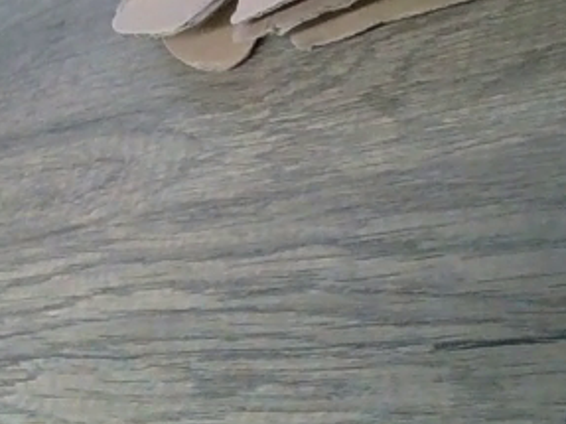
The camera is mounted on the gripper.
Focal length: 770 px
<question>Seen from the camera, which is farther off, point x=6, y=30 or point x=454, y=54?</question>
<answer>Point x=6, y=30</answer>
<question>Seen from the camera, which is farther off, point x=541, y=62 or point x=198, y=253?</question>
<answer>Point x=198, y=253</answer>
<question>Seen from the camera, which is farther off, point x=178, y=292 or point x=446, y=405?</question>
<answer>Point x=178, y=292</answer>
